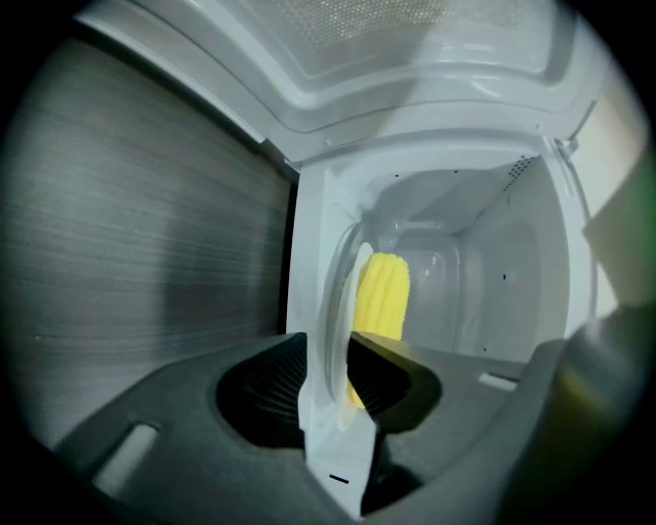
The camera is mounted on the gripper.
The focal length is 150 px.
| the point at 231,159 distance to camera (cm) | 8.6 |
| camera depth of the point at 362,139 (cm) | 9.4 |
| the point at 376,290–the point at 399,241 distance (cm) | 23.4 |
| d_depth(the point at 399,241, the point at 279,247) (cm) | 19.3 |
